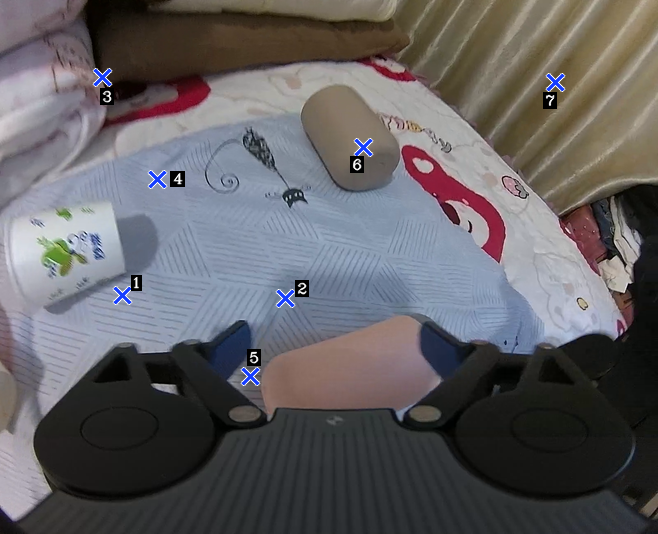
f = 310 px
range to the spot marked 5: 19cm.
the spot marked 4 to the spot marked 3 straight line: 18cm.
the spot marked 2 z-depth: 23cm.
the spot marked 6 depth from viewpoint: 27cm.
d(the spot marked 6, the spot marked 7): 78cm.
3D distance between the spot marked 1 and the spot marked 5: 11cm.
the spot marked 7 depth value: 59cm.
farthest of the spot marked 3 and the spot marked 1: The spot marked 3.
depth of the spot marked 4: 24cm.
